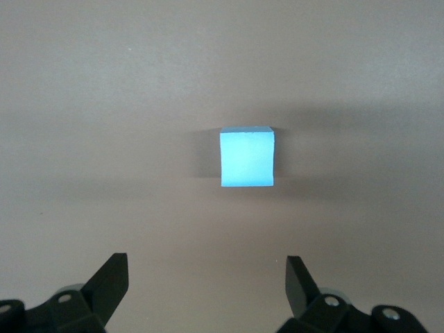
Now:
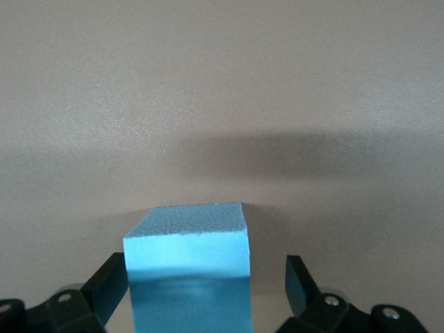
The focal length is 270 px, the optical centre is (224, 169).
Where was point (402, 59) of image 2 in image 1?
[361, 50]
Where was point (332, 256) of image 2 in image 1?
[314, 158]
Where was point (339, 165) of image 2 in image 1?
[321, 108]
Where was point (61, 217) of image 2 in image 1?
[173, 131]
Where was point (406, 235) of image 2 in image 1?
[355, 149]
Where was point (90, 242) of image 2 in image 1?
[187, 145]
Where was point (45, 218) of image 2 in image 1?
[165, 131]
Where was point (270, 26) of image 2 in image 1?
[289, 30]
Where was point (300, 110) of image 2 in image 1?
[302, 78]
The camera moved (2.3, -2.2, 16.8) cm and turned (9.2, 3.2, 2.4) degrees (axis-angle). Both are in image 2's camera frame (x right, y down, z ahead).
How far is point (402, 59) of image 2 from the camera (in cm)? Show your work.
Match in image 1: (361, 50)
Lens distortion: small
Corrected for the turn = (361, 50) rotated by (-9.2, -3.2, -2.4) degrees = (332, 96)
Parallax in x = 332 - 402 = -70 px
Pixels from centre = 332 - 224 = 108 px
Depth = (focal length · move right - pixels from centre · move ahead) / parallax = (270 · 2.3 - 108 · 16.8) / (-70) = (621 - 1814.4) / (-70) = -1193.4 / (-70) = 17.0 cm
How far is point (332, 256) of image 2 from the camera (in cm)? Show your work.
Match in image 1: (314, 158)
Lens distortion: small
Corrected for the turn = (314, 158) rotated by (-9.2, -3.2, -2.4) degrees = (298, 198)
Parallax in y = 198 - 256 = -58 px
Pixels from centre = 198 - 169 = 29 px
Depth = (focal length · move down - pixels from centre · move ahead) / parallax = (270 · (-2.2) - 29 · 16.8) / (-58) = (-594 - 487.2) / (-58) = -1081.2 / (-58) = 18.6 cm
